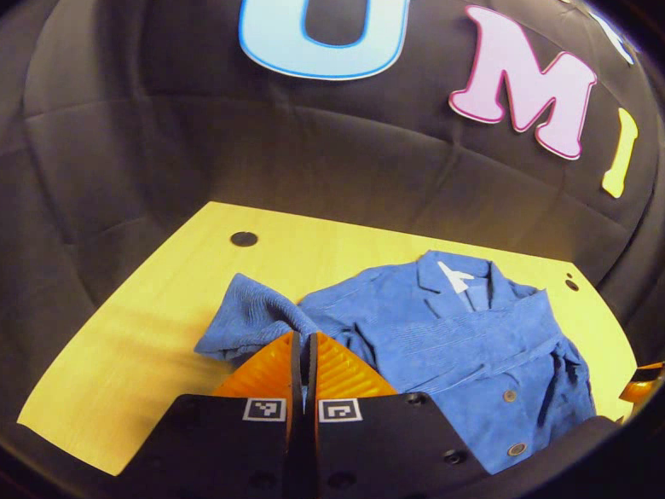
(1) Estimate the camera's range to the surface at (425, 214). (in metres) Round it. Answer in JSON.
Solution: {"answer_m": 0.59}
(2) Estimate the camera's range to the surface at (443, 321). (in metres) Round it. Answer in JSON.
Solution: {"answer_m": 0.37}
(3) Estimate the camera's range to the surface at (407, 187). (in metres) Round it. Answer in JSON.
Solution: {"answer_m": 0.55}
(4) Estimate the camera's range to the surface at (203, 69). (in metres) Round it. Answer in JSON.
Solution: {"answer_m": 0.36}
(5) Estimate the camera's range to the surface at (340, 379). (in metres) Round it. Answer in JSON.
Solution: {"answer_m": 0.10}
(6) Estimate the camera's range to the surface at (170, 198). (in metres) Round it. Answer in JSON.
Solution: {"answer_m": 0.59}
